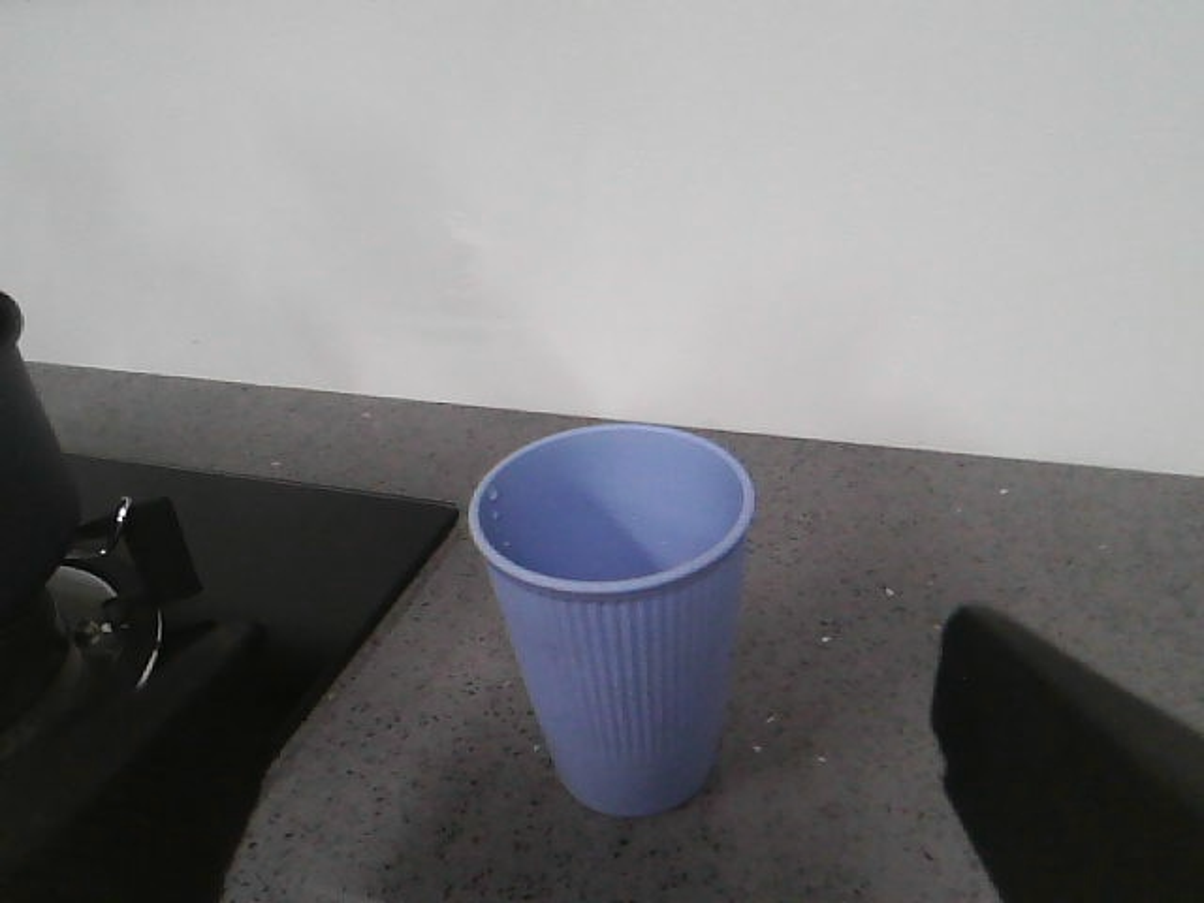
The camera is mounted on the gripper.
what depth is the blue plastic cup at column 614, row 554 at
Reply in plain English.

The camera is separated from the blue plastic cup at column 614, row 554 by 12.3 in.

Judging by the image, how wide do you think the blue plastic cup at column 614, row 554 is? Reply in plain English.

The width across the blue plastic cup at column 614, row 554 works out to 2.7 in.

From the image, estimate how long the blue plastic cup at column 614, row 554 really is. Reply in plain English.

The longest side of the blue plastic cup at column 614, row 554 is approximately 4.7 in.

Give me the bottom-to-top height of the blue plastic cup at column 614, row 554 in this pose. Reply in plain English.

In this pose, the height of the blue plastic cup at column 614, row 554 is 4.3 in.

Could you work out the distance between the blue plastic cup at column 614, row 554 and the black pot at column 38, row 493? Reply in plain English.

distance from the blue plastic cup at column 614, row 554 to the black pot at column 38, row 493 is roughly 7.8 in

